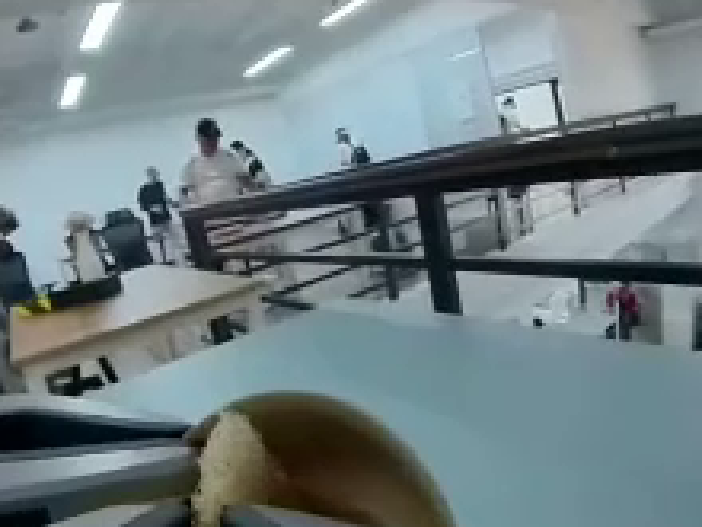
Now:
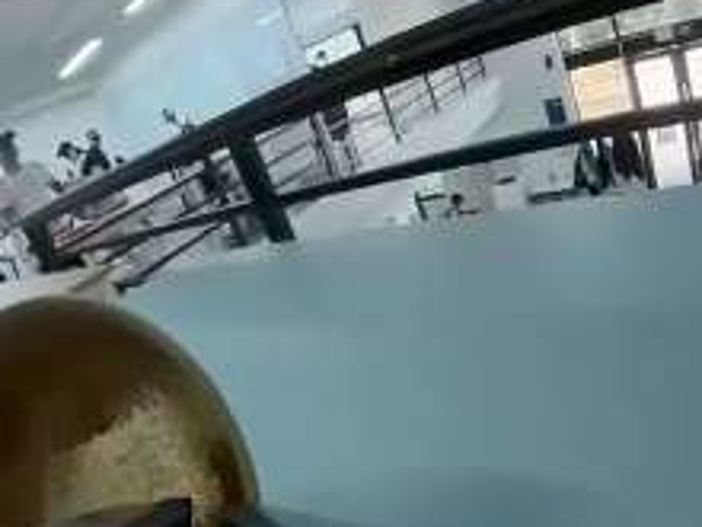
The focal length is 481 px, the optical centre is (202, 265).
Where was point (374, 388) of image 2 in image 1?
[524, 513]
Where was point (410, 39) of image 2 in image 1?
[632, 136]
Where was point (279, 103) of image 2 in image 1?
[477, 167]
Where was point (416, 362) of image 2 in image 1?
[572, 498]
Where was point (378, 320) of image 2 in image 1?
[540, 437]
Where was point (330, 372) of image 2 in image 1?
[482, 479]
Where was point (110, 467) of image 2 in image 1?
out of view
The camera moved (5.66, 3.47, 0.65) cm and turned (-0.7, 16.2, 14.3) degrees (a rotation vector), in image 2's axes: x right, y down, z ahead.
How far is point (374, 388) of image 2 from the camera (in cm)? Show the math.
In image 1: (524, 513)
Lens distortion: too large to triangulate
Depth ≈ 38.4 cm
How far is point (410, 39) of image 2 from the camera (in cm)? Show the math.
In image 1: (632, 136)
Lens distortion: too large to triangulate
Depth ≈ 71.4 cm
